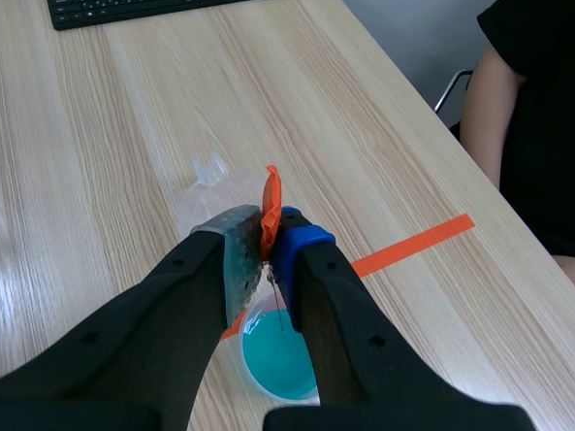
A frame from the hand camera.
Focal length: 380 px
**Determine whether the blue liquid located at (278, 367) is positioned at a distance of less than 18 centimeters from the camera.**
no

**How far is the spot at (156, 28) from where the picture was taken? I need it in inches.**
23.6 inches

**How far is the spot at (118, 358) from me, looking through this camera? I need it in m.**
0.063 meters

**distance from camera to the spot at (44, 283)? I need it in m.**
0.402 meters

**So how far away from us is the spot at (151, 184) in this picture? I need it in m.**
0.467 meters

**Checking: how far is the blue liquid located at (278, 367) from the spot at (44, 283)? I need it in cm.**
25.9 centimeters

